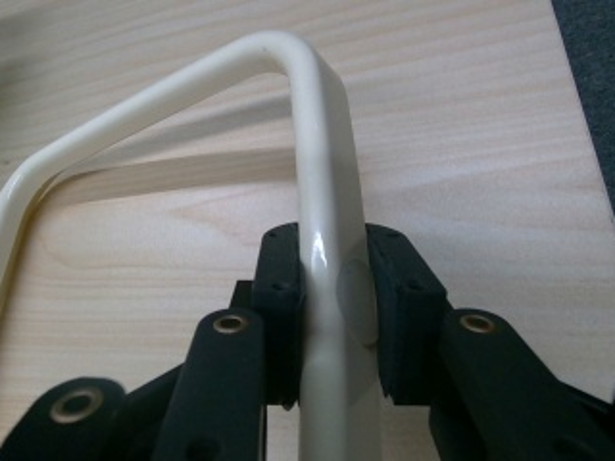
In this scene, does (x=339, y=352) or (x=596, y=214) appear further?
(x=596, y=214)

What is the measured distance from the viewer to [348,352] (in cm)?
7.8

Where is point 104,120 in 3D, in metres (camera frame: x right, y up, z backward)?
(-0.085, 0.046, -0.171)

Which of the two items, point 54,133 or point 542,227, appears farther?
point 54,133

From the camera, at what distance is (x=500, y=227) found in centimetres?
12.7

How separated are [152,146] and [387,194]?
0.106m

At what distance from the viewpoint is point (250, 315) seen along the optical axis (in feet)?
0.233

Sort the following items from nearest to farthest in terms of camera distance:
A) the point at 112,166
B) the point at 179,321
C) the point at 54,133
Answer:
the point at 179,321, the point at 112,166, the point at 54,133

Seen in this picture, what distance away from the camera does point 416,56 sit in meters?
0.160

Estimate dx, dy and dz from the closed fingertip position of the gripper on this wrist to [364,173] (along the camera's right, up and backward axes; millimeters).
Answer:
(14, 26, -34)

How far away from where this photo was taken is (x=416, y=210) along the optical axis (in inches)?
5.38

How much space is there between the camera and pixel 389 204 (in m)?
0.140

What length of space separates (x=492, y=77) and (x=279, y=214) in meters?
0.088

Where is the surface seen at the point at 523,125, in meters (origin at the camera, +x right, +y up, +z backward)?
(0.070, 0.034, -0.137)

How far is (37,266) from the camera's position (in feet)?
0.574

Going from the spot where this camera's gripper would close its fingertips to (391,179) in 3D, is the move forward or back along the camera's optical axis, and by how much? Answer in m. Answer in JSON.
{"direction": "forward", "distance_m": 0.031}

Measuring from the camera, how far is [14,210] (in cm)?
17.9

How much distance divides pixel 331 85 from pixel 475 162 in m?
0.055

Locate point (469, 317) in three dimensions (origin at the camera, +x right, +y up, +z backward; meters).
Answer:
(0.028, -0.015, -0.072)

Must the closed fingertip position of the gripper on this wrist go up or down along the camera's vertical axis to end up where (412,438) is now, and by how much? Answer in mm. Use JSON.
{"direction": "down", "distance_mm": 43}

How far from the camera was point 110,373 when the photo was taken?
0.146m

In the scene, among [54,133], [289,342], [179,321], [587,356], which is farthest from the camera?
[54,133]

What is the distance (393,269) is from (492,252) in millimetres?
60

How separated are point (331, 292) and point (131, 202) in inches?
4.84

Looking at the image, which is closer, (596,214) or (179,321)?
(596,214)

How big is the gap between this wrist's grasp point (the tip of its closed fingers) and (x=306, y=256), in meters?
0.028
